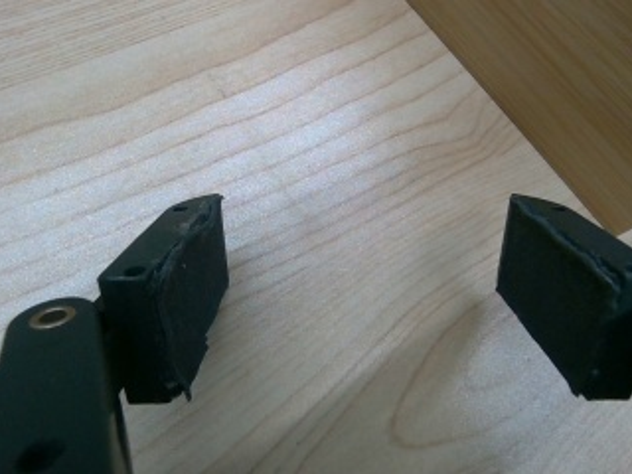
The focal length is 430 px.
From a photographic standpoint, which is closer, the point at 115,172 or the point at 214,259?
the point at 214,259

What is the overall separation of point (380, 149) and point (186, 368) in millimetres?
79

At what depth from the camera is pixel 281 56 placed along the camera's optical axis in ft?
0.43

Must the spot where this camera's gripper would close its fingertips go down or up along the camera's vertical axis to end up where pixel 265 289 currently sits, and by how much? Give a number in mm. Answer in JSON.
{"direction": "down", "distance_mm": 17}

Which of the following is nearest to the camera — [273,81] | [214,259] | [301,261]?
[214,259]

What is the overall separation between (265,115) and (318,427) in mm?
84

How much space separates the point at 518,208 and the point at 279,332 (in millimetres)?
60

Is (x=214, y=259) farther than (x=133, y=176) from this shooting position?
No

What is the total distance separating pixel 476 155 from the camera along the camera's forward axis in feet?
0.41

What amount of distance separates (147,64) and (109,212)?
0.158 feet

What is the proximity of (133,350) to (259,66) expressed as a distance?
9.4 centimetres

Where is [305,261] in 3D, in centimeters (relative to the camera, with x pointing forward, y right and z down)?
(10.8, -0.3, 0.6)

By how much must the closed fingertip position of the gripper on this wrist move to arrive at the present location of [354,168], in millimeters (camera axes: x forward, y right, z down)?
(12, 1, -14)

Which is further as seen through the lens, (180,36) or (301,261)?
(180,36)

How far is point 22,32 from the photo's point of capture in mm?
128

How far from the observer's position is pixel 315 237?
0.11m

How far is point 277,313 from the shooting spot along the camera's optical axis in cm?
10.3

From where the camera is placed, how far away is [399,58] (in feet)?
0.45

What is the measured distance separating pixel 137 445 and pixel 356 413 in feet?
0.15

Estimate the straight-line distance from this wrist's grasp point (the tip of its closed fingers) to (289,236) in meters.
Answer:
0.02

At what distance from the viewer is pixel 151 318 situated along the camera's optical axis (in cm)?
6.7

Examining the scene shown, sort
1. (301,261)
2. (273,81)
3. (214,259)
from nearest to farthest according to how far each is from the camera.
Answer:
(214,259) < (301,261) < (273,81)

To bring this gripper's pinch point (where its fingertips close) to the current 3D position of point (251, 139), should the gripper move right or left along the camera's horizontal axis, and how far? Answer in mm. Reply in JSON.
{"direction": "left", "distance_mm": 28}

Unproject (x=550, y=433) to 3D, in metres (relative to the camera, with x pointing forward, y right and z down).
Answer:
(0.096, 0.054, 0.046)

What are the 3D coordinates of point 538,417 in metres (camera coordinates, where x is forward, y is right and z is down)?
(0.098, 0.052, 0.043)

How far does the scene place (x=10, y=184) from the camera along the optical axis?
11.0 centimetres

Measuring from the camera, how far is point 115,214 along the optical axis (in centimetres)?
10.9
